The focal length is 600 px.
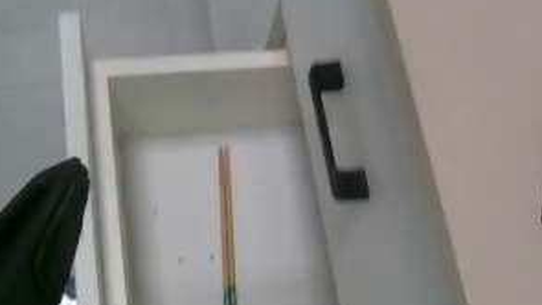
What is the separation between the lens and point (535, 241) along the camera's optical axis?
255 millimetres

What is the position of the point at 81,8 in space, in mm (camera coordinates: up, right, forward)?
(269, -357, 1144)

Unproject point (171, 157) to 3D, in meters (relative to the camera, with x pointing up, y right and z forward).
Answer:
(-0.006, -0.113, 0.680)

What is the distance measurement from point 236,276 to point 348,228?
0.776 feet

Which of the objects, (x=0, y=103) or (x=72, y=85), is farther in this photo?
(x=0, y=103)

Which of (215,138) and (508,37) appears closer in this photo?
(508,37)

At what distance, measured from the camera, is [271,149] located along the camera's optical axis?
691mm

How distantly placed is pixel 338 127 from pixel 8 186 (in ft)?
2.554

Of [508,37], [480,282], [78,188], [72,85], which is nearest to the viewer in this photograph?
[78,188]

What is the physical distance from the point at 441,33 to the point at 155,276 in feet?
1.454

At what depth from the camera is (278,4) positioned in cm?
57.9

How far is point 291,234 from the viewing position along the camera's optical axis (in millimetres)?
658

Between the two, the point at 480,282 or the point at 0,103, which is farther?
the point at 0,103

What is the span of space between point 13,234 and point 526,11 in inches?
11.05

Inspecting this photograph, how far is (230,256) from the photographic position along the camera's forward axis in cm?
64.1

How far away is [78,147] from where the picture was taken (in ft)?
1.645

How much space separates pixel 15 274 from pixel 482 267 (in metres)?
0.204

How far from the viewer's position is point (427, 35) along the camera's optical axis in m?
0.289

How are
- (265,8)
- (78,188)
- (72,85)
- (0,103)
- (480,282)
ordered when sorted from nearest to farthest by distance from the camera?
1. (78,188)
2. (480,282)
3. (72,85)
4. (265,8)
5. (0,103)

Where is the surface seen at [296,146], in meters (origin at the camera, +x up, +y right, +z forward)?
(0.006, 0.029, 0.697)

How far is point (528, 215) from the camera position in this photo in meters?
0.260

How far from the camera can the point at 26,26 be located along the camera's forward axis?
112.5 cm
